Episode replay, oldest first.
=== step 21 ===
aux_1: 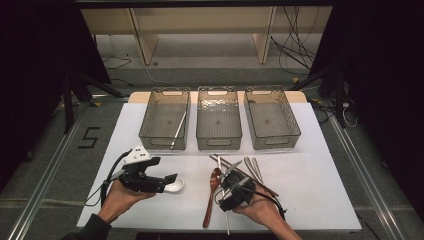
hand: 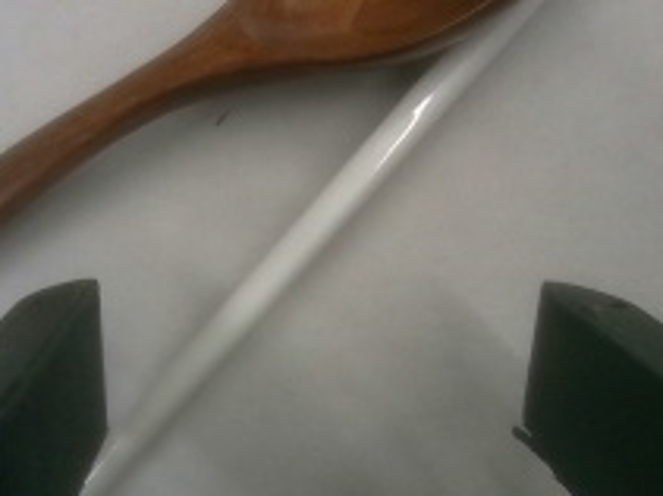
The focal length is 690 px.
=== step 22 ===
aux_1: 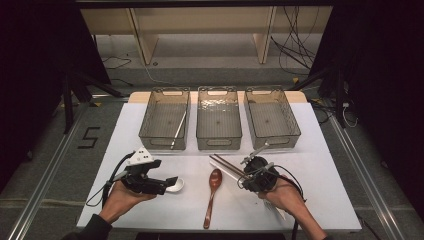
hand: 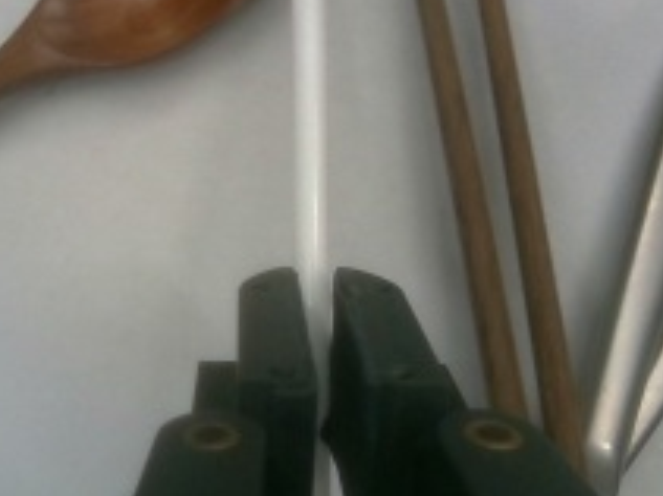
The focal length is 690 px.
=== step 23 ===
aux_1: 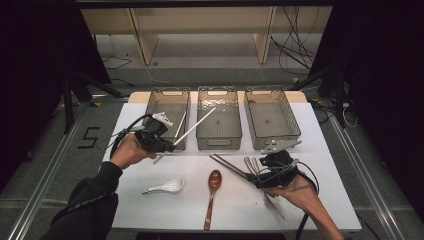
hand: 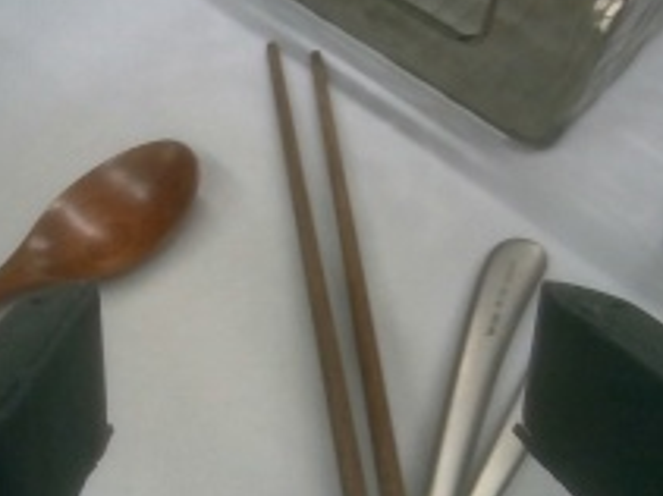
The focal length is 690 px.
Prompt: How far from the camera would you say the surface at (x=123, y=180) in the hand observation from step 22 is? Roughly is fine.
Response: 0.16m, roughly.

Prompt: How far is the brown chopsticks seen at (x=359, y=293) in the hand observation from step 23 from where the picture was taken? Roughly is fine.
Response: It's about 0.22m away.

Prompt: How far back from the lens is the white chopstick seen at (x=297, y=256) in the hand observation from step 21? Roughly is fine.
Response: About 0.12m.

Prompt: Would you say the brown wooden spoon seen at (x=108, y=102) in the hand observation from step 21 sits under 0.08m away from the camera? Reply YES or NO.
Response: NO.

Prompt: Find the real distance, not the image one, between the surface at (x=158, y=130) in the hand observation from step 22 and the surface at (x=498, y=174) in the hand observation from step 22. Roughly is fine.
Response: 0.08m or so.

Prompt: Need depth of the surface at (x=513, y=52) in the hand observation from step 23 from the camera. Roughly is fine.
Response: Looks like 0.22m.

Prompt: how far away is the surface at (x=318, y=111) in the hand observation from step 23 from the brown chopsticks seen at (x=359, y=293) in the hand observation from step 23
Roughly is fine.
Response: Roughly 0.08m in a straight line.

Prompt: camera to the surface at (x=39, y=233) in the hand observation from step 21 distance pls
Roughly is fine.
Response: It's about 0.12m away.

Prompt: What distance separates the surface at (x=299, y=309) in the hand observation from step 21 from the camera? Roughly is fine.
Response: Roughly 0.12m from the viewpoint.

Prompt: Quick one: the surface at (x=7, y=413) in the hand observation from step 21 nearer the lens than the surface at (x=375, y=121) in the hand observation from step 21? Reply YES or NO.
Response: YES.

